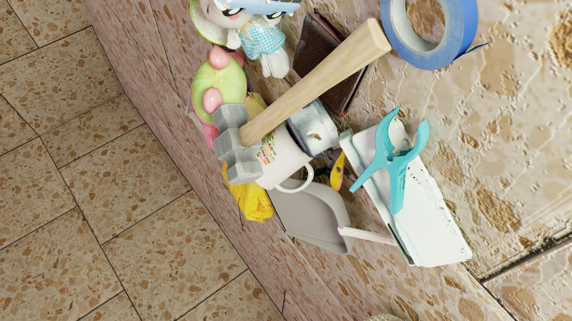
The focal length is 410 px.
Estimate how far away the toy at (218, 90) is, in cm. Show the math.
Edges: (218, 45), (210, 149)
Actual size: about 19.0 cm
Apparent size = sqrt((218 - 210)^2 + (149 - 45)^2) = 104 px
Depth = focal length * actual size / apparent size = 410 * 19.0 / 104 = 74.9 cm
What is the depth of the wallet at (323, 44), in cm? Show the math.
Edges: (314, 8), (341, 117)
Actual size: about 14.0 cm
Apparent size = sqrt((341 - 314)^2 + (117 - 8)^2) = 112 px
Depth = focal length * actual size / apparent size = 410 * 14.0 / 112 = 51.2 cm
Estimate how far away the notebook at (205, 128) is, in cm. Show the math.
Edges: (215, 87), (208, 148)
Actual size: about 14.6 cm
Apparent size = sqrt((215 - 208)^2 + (148 - 87)^2) = 61 px
Depth = focal length * actual size / apparent size = 410 * 14.6 / 61 = 98.1 cm
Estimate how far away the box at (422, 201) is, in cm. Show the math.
Edges: (367, 128), (445, 265)
Actual size: about 20.3 cm
Apparent size = sqrt((445 - 367)^2 + (265 - 128)^2) = 158 px
Depth = focal length * actual size / apparent size = 410 * 20.3 / 158 = 52.7 cm
